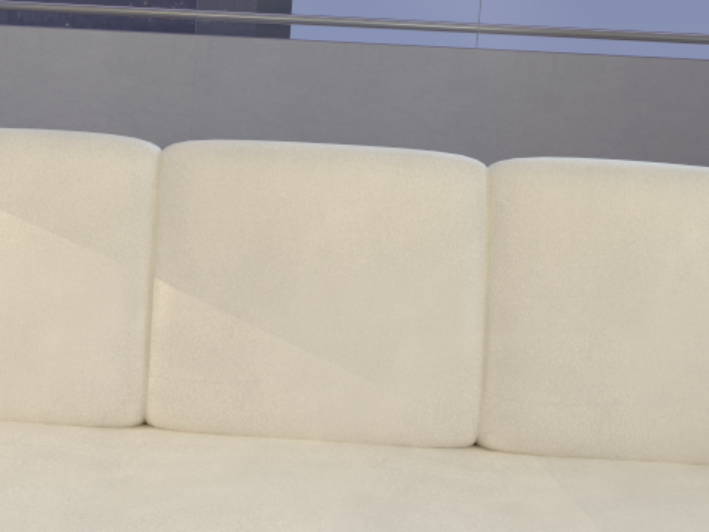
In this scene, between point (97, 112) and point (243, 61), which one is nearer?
point (243, 61)

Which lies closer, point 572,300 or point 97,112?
point 572,300

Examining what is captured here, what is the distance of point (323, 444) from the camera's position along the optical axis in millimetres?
2237

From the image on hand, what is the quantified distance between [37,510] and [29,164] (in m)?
0.65

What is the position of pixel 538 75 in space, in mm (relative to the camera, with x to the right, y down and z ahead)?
(644, -676, 4777)

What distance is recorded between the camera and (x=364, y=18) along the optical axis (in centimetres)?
469

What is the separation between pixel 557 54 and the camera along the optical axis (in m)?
4.76

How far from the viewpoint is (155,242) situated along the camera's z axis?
2281 mm

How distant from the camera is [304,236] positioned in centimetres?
226

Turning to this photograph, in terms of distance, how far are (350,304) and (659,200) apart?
0.55 metres

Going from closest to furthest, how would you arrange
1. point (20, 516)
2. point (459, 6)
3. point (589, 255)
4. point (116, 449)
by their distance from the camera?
point (20, 516) < point (116, 449) < point (589, 255) < point (459, 6)

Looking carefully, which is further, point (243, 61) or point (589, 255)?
point (243, 61)

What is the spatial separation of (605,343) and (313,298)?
0.49 m

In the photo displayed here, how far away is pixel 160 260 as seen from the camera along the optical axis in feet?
7.43

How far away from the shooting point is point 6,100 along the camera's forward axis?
18.9ft

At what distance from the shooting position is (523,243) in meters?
2.30

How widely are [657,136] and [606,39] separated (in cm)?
40

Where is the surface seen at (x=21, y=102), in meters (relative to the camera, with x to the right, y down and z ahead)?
(-1.48, -0.73, 5.77)

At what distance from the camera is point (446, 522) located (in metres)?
1.98

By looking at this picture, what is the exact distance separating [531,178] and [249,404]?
62 centimetres

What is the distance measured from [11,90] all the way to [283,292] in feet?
12.7

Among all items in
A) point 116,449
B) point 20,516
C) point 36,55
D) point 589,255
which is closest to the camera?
point 20,516

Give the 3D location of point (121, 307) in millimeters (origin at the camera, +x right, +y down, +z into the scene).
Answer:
(-398, 72, 2234)
